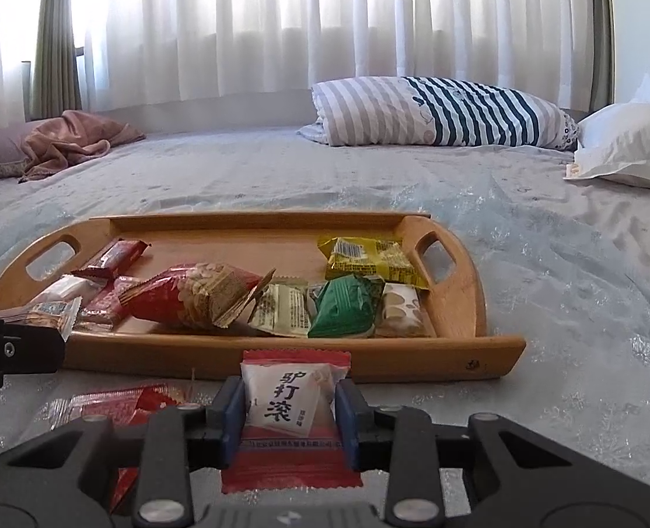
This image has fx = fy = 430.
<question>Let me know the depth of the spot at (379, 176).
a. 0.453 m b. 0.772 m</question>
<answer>b</answer>
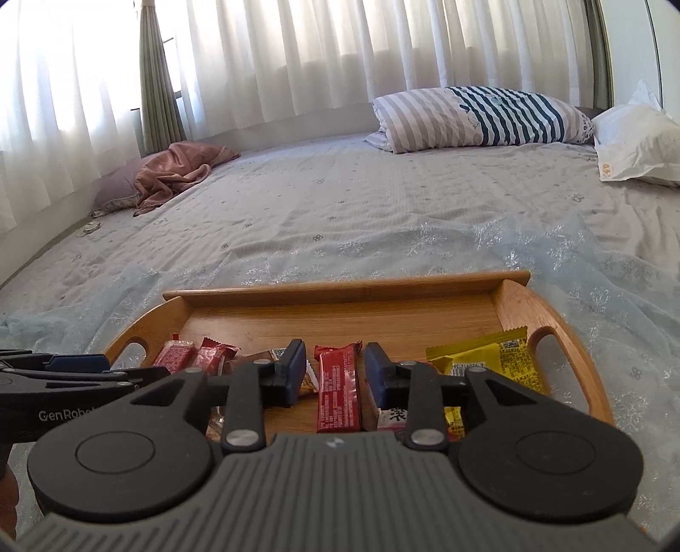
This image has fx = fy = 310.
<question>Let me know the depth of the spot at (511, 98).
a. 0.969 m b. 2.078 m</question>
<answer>a</answer>
